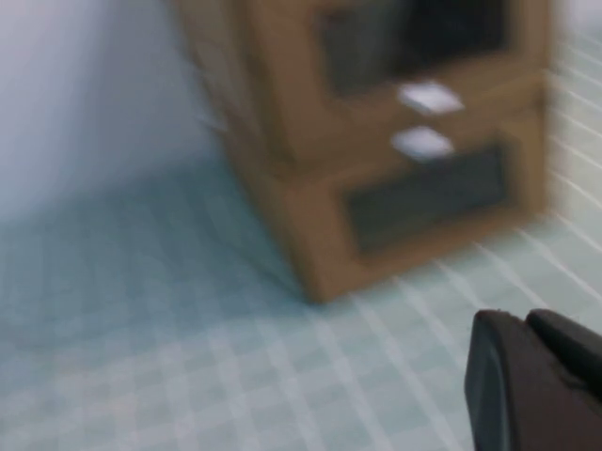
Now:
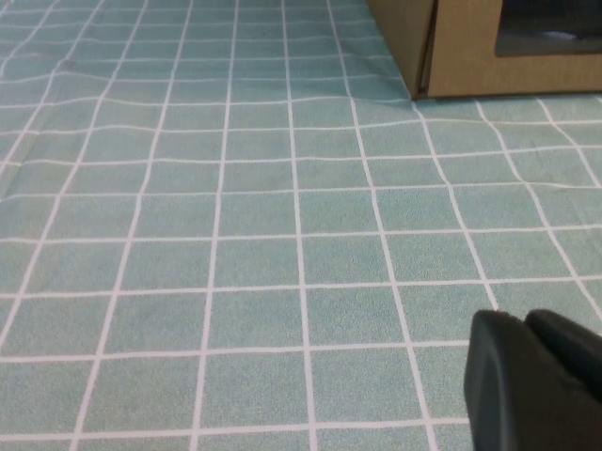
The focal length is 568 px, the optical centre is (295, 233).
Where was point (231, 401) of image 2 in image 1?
out of view
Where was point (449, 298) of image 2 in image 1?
out of view
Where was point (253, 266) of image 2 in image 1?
out of view
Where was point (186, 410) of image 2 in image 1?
out of view
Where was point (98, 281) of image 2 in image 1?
out of view
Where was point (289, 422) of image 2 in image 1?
out of view
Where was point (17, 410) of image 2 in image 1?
out of view
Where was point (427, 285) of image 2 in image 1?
out of view
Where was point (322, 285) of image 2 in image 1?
out of view
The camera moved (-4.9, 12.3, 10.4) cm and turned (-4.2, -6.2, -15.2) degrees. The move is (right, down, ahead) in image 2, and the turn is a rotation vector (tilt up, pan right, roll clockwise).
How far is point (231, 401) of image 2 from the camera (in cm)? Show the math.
Match in image 1: out of view, so can't triangulate
Depth: about 22.1 cm
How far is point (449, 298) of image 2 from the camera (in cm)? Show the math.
Match in image 1: out of view, so can't triangulate
Depth: about 26.4 cm
